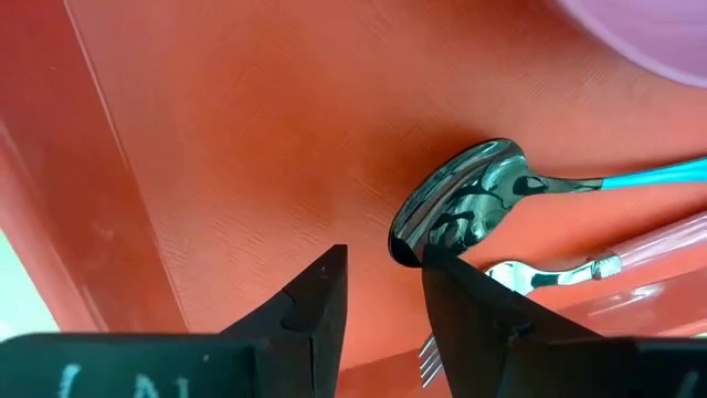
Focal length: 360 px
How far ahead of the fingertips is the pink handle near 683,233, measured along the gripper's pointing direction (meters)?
0.049 m

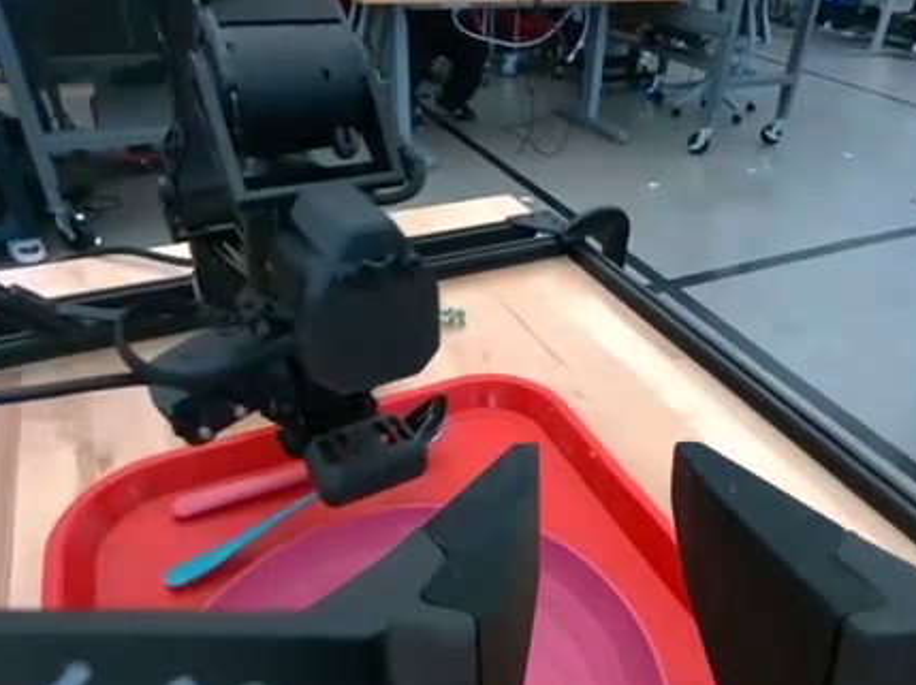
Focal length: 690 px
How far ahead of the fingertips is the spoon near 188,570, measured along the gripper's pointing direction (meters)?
0.242 m

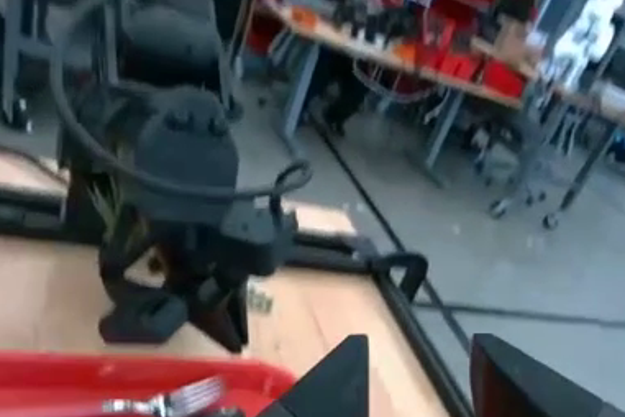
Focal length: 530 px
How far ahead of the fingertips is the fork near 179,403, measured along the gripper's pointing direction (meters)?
0.277 m

